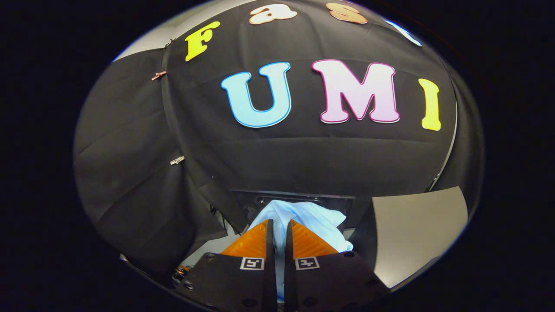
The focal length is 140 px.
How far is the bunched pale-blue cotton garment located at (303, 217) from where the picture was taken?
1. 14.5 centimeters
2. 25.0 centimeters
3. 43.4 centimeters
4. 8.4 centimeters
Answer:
1.
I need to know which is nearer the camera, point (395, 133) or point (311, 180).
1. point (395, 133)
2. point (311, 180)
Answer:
1.
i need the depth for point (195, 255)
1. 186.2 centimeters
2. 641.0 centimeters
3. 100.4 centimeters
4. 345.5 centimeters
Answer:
3.
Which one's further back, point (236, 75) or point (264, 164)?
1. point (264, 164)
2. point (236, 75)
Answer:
1.
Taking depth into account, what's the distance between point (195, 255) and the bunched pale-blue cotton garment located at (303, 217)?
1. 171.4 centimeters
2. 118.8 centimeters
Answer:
1.
